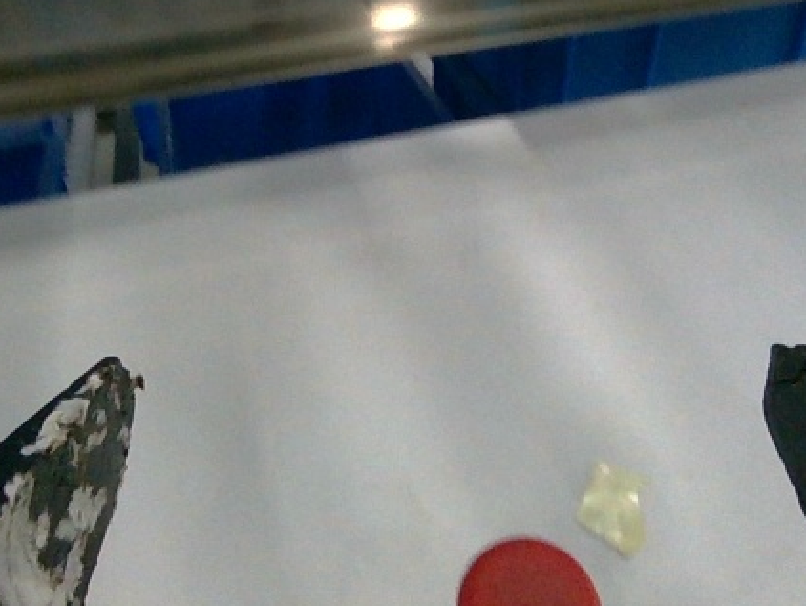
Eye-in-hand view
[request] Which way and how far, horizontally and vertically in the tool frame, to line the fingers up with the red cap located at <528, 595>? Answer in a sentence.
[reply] In the end effector's frame, pointing the fingers straight at the red cap located at <528, 595> calls for a shift of 0.028 metres to the right and 0.121 metres down.
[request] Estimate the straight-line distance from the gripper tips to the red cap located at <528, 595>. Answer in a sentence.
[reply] Measured from the fingertips, the red cap located at <528, 595> is 0.133 metres away.
